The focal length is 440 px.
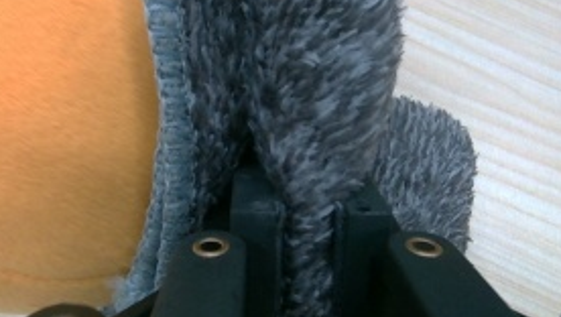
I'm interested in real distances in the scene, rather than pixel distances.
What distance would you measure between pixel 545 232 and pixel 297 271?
0.139 metres

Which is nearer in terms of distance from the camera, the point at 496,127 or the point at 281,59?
the point at 281,59

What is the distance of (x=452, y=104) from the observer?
196mm

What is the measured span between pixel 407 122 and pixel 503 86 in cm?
8.8

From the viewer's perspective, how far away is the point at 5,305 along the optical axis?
0.390 feet

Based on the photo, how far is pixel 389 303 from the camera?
7.1cm

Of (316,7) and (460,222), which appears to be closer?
(316,7)

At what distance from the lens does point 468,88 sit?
20.1 centimetres

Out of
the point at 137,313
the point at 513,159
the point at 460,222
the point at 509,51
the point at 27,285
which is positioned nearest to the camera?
the point at 137,313

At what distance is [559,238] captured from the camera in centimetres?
17.8

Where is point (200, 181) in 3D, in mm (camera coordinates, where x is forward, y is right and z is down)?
(87, -16, 5)

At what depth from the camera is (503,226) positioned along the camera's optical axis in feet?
0.577

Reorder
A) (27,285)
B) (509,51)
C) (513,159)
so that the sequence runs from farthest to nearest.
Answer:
(509,51)
(513,159)
(27,285)

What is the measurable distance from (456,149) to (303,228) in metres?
0.091

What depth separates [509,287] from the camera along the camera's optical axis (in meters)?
0.167

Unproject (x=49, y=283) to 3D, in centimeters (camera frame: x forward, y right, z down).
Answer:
(11.1, -6.0, 3.2)

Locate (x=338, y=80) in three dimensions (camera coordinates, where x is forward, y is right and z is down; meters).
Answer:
(0.078, 0.010, -0.014)

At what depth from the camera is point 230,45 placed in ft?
0.273

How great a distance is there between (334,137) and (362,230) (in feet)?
0.056

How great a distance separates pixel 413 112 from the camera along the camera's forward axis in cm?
14.8

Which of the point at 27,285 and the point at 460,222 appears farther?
the point at 460,222

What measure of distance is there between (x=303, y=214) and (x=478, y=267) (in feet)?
0.377
